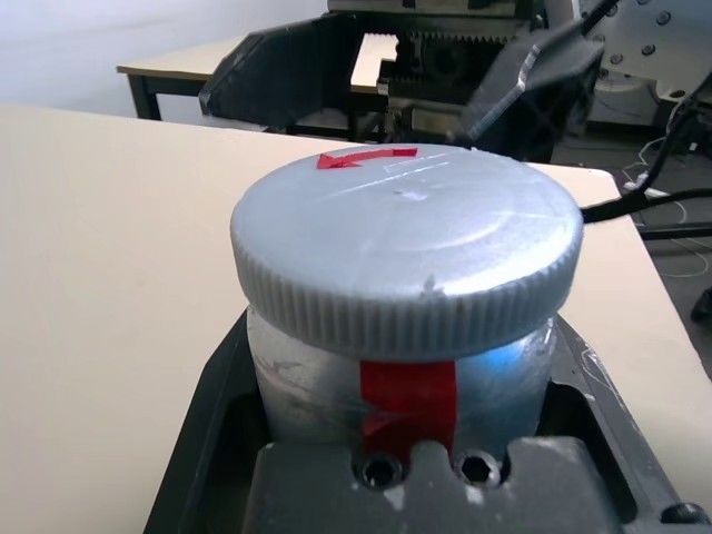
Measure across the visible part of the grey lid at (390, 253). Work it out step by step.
Real size ~ 5.4 cm
Opposite edges: (235, 253), (577, 253)
Apparent size = 577 - 235 = 342 px
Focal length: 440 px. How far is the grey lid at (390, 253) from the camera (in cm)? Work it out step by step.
Depth = focal length * real size / apparent size = 440 * 5.4 / 342 = 6.9 cm
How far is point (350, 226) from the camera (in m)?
0.07
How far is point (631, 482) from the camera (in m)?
0.06
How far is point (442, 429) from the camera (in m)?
0.07
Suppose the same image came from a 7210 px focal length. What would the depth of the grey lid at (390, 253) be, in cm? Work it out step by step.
Depth = focal length * real size / apparent size = 7210 * 5.4 / 342 = 113.8 cm
